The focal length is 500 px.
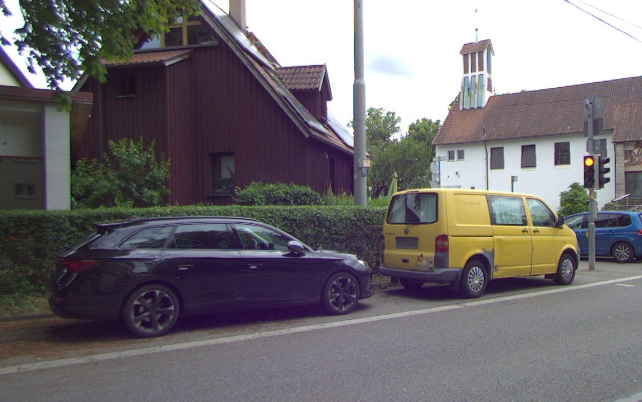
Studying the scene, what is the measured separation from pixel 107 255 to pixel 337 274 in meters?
3.15

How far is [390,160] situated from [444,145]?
3637cm

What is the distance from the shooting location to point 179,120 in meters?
16.8

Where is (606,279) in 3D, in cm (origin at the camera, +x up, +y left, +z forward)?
(-165, -623, 1046)

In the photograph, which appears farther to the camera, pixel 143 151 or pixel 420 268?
pixel 143 151

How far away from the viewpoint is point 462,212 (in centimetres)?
899

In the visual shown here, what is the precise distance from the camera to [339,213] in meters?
10.6

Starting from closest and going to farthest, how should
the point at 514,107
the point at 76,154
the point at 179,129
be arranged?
the point at 179,129
the point at 76,154
the point at 514,107

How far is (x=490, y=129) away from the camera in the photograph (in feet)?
170

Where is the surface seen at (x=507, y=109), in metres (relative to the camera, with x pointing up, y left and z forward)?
(9.57, -20.34, 53.49)

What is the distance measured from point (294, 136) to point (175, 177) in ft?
12.9

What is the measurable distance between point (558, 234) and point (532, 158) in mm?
42269

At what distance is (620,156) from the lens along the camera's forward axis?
4263cm

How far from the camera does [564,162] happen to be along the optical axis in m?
47.5

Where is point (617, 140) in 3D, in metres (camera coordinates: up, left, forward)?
(5.13, -26.22, 42.58)

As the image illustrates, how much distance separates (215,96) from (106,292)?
459 inches

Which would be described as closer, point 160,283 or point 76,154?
point 160,283

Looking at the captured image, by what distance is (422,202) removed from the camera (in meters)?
9.10

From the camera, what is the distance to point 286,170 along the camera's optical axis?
1626 centimetres

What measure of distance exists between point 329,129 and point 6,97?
11.4 m

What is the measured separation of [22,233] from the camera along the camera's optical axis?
8.18m

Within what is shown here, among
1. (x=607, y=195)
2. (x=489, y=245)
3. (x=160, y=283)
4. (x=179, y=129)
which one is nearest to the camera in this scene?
(x=160, y=283)

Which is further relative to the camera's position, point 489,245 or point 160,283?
point 489,245
